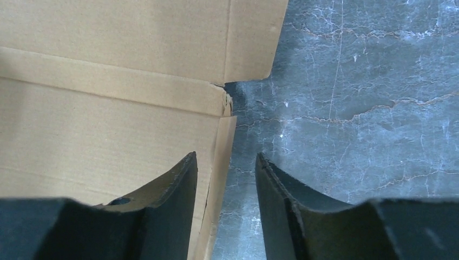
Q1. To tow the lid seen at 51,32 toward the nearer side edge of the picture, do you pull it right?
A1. no

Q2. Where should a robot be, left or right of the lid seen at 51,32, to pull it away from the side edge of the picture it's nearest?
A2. right

